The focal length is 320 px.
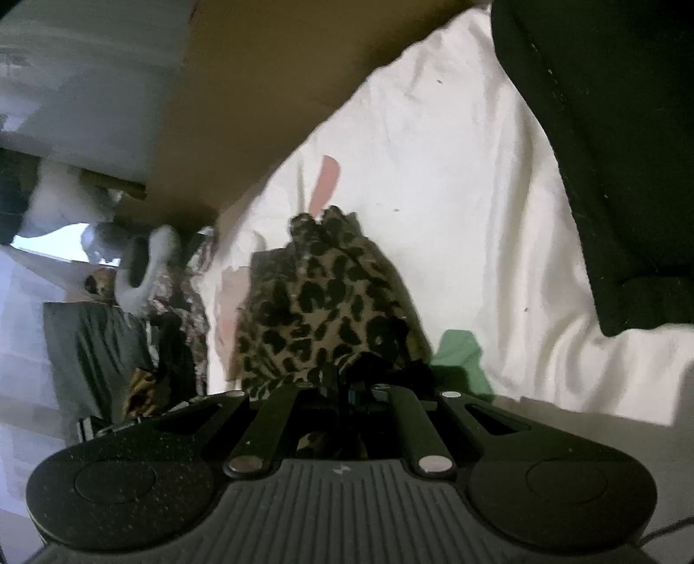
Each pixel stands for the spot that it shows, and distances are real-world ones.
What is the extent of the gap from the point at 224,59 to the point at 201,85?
0.211 ft

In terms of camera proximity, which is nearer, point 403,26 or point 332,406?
point 332,406

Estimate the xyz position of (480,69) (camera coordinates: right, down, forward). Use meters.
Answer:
(0.095, -0.153, 0.168)

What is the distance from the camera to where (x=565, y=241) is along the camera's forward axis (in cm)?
12.5

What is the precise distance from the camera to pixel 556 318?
4.71 inches

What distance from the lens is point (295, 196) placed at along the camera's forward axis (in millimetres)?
364

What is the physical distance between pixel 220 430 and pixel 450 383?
0.429 feet

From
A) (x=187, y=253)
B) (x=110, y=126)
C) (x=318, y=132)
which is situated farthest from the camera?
(x=187, y=253)

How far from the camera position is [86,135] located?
0.483 m

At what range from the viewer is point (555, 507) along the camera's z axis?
37 mm

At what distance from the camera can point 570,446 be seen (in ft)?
0.174

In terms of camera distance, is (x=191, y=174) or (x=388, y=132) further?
(x=191, y=174)

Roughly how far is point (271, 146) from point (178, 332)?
1.355ft

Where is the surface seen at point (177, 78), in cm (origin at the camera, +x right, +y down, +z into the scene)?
(-21.0, -27.2, 30.6)

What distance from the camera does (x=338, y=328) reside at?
0.205 metres

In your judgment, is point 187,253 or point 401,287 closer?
point 401,287

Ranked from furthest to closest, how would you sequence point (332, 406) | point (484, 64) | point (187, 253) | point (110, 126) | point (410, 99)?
point (187, 253)
point (110, 126)
point (410, 99)
point (484, 64)
point (332, 406)

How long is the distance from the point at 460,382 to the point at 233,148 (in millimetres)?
489

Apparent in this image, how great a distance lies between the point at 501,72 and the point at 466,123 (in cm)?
4.7

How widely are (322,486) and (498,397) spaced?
120 millimetres

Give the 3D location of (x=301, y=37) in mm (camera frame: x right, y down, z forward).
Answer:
(-41, -258, 252)

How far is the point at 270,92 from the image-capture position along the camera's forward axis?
343 millimetres

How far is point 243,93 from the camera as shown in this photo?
34.3 centimetres
